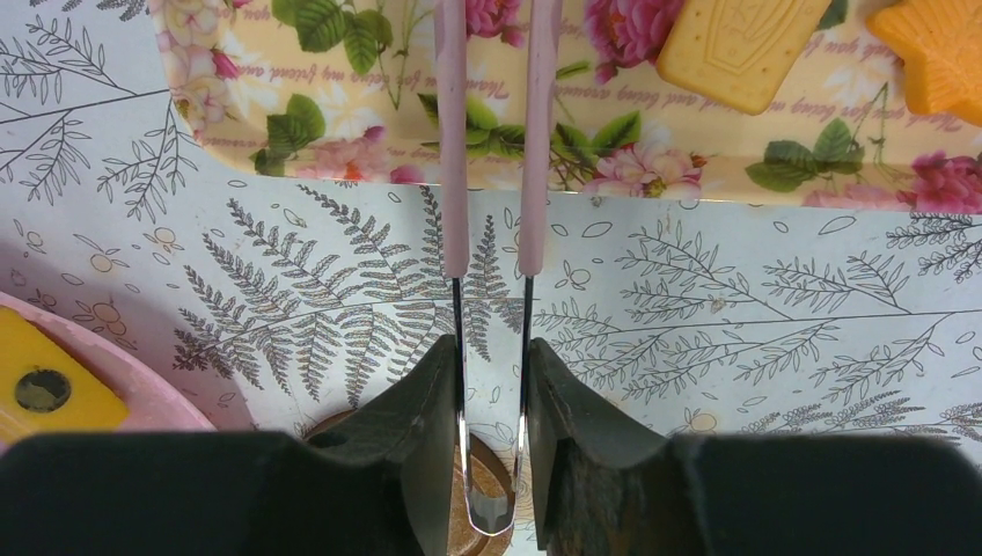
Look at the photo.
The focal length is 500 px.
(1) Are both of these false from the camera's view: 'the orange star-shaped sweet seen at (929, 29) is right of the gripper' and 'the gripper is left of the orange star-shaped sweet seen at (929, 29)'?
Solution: No
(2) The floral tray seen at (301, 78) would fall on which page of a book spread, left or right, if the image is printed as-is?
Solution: Left
